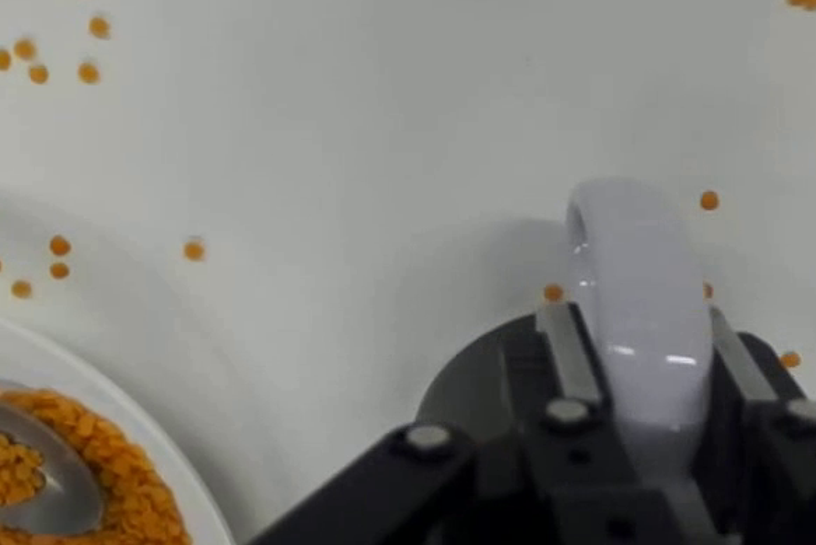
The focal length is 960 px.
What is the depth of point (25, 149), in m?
0.22
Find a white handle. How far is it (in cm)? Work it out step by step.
Location: (633, 262)
Edge pixels: (592, 345), (706, 306)
Apparent span = √((706 - 592)² + (345 - 306)²) = 120 px
Real span ≈ 1.9 cm
Distance = focal length · real span / apparent span = 960 · 1.9 / 120 = 15.2 cm
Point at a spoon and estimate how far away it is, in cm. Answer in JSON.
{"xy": [60, 514], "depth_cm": 23.6}
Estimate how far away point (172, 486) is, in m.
0.23
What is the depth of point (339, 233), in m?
0.22
